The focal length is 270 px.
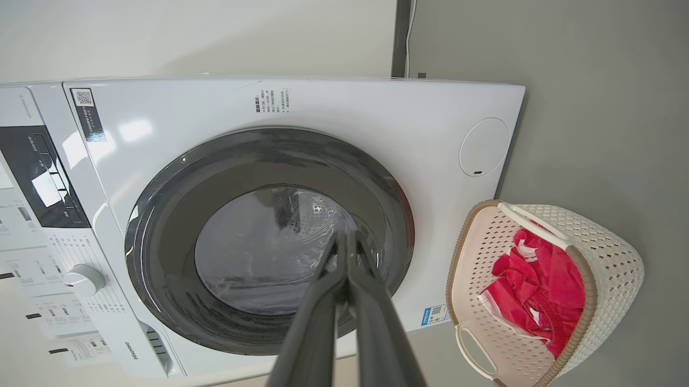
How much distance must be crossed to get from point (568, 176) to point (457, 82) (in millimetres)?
230

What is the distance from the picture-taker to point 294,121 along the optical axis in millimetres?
391

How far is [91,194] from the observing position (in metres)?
0.38

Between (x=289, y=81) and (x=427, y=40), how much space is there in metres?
0.58

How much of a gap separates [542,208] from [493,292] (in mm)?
219

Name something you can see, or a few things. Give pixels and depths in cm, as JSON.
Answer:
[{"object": "basket", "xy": [607, 252], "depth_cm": 30.7}]

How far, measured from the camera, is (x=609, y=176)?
1.171 ft

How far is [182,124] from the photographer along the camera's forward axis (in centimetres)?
35.9

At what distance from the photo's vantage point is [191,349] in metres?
0.56

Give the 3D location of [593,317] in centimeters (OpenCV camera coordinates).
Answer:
(27.1, 11.0, 28.2)

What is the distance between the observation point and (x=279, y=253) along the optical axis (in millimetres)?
508

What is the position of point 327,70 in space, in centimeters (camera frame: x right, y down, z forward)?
(-5.0, -42.9, 78.1)

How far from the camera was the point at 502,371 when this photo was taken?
44.7 centimetres

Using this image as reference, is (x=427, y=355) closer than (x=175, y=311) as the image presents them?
No

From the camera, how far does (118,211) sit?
39.7 cm

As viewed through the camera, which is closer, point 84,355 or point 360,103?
point 360,103

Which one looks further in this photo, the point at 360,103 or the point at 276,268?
the point at 276,268

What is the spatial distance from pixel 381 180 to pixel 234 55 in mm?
590
